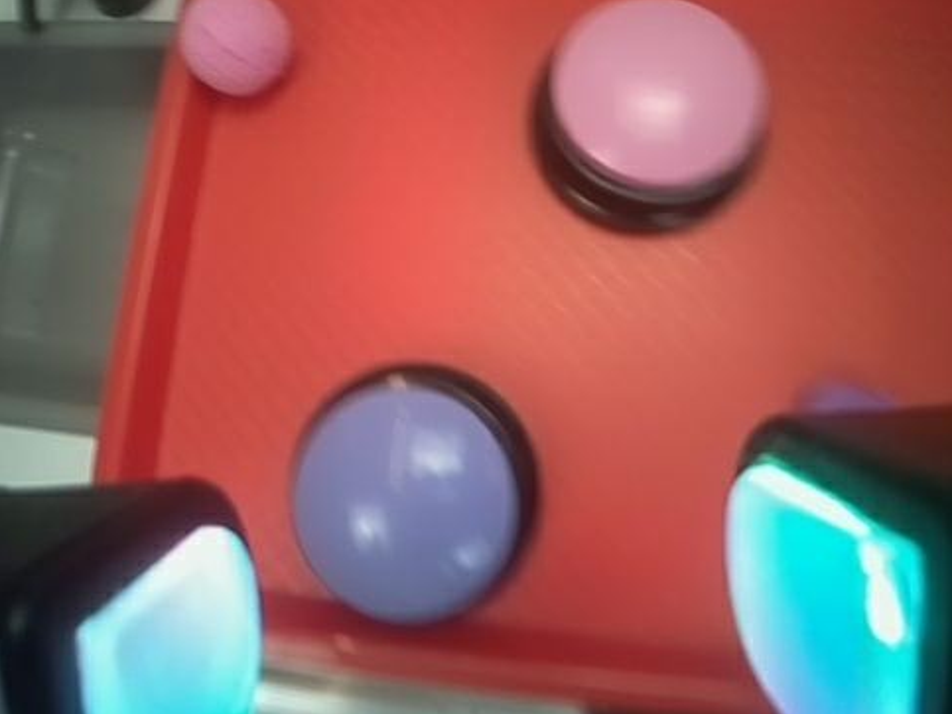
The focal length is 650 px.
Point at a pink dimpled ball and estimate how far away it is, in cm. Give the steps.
Location: (237, 34)
Edge pixels: (197, 76), (270, 3)
Span in pixels = √((270 − 197)² + (76 − 3)²) = 103 px
Physical span ≈ 3.9 cm
Distance from the camera = focal length × physical span ÷ span in pixels = 650 × 3.9 ÷ 103 = 24.6 cm
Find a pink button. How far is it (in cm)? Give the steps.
Location: (657, 83)
Edge pixels: (550, 94), (767, 94)
Span in pixels = 767 − 550 = 217 px
Physical span ≈ 7.3 cm
Distance from the camera = focal length × physical span ÷ span in pixels = 650 × 7.3 ÷ 217 = 21.9 cm
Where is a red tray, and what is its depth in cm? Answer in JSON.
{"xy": [941, 231], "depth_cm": 23.9}
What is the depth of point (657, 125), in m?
0.217
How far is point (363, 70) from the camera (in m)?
0.260
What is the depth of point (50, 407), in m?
0.249
